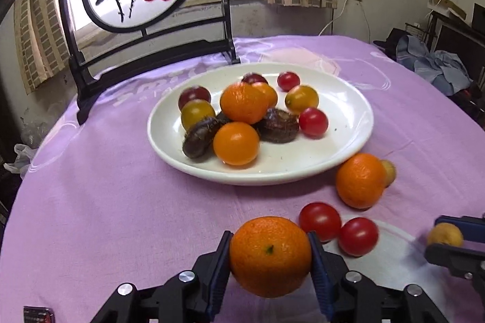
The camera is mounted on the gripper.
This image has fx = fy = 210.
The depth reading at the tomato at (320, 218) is 5.4 in.
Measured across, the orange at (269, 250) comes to 1.6 in.
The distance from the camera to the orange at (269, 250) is 3.7 in.
